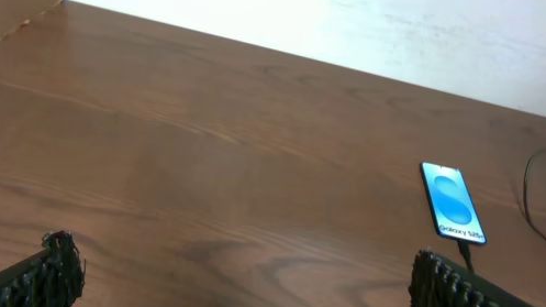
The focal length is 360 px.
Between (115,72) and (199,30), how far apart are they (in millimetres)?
254

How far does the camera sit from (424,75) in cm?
85.6

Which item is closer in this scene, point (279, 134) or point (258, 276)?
point (258, 276)

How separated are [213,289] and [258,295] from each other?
0.054 m

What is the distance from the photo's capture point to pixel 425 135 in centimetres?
73.9

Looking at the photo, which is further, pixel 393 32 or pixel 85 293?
pixel 393 32

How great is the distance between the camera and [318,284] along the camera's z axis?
462mm

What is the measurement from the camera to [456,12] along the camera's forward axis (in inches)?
29.73

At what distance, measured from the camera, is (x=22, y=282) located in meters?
0.074

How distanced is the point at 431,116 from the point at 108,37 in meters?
0.721

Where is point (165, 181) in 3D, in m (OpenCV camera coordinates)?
(-0.158, 0.040, 0.515)

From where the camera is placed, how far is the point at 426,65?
839 mm

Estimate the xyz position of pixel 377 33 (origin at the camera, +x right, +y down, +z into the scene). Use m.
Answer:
(0.230, -0.266, 0.800)

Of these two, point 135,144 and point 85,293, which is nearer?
point 85,293

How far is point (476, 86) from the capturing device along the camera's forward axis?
0.861 meters

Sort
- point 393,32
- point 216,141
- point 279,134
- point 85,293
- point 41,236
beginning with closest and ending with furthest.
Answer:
1. point 85,293
2. point 41,236
3. point 216,141
4. point 279,134
5. point 393,32

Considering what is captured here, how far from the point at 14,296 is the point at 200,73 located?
0.684 meters

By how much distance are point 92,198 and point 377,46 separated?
2.190 ft

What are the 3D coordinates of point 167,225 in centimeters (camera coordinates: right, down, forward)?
(-14.1, 9.5, 46.8)

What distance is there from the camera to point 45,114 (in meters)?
0.548

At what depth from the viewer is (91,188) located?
1.564 feet

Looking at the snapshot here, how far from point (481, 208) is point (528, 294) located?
0.475 ft

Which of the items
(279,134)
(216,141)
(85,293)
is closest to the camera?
(85,293)
